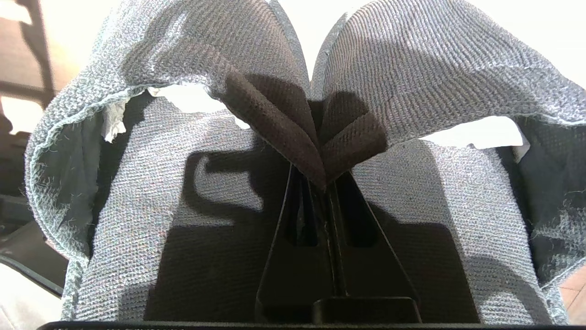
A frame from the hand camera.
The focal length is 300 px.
please estimate depth for the spot at x=56, y=70 -> about 399 mm
From where this photo was taken, how far away is the spot at x=72, y=47? -> about 388 mm
I'd like the distance from the camera to the spot at x=86, y=24. -> about 377 mm
i need the depth for the spot at x=516, y=15 -> about 367 mm
The spot at x=563, y=14 — depth? -> about 366 mm
What's the 3D distance the spot at x=56, y=70 to the spot at x=563, y=14? -> about 665 mm
